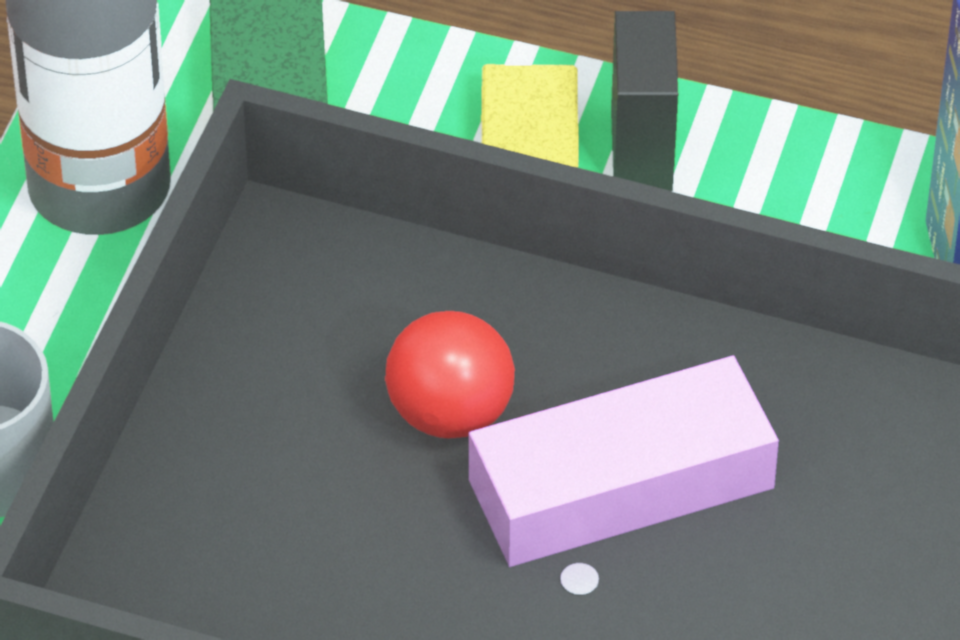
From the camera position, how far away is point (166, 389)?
2541 mm

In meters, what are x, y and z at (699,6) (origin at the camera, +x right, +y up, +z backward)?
(0.192, 0.274, -3.785)

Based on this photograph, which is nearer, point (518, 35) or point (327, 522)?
point (327, 522)

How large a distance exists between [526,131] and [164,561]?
37.3 cm

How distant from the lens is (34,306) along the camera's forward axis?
258.4cm

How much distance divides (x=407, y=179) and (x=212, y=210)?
0.118 metres

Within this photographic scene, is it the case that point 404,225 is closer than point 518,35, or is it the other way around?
point 404,225

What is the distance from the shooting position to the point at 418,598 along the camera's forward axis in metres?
2.445

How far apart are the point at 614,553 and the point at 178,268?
1.024 ft

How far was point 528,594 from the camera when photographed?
2447 millimetres

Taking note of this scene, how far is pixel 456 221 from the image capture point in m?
2.609

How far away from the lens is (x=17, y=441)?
96.11 inches

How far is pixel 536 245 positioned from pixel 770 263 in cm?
14.9

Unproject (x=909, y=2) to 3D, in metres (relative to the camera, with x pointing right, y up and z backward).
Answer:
(0.375, 0.277, -3.789)

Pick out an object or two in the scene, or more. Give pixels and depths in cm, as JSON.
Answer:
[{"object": "box", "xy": [644, 97], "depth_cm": 257.9}, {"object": "coin", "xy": [579, 579], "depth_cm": 245.1}]

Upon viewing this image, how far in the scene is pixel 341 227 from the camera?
2.621 m

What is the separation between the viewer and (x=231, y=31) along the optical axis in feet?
8.835
